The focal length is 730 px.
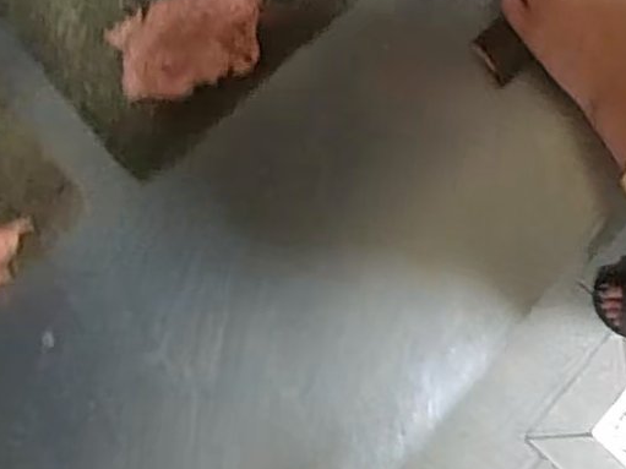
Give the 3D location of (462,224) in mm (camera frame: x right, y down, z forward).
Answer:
(99, -7, 474)

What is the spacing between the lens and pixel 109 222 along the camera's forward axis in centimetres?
50.5

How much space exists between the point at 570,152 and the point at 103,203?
0.307m

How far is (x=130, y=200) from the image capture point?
1.661ft

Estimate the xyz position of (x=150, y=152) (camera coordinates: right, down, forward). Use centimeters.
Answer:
(-10.3, -5.7, 50.9)

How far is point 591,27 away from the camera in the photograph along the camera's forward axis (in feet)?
1.268

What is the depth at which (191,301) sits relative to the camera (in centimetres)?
48.9

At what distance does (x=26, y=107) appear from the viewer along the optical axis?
1.724ft

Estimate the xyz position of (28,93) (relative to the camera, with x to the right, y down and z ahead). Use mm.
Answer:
(-185, -98, 527)

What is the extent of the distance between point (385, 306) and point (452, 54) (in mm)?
170

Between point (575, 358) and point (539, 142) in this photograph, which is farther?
point (575, 358)

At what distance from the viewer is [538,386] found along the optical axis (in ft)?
3.841

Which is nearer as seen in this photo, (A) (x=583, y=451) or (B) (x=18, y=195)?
(B) (x=18, y=195)

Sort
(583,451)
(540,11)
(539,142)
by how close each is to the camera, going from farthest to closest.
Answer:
(583,451)
(539,142)
(540,11)

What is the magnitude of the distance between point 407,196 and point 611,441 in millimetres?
871

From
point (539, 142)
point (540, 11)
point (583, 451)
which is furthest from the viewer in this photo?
point (583, 451)

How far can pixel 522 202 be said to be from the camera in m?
0.469

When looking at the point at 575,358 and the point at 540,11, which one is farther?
the point at 575,358

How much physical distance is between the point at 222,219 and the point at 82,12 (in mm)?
179

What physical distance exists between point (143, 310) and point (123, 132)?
0.117 meters

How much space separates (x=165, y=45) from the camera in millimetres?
471

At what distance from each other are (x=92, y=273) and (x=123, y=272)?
0.063 feet

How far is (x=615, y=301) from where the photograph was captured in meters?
1.119
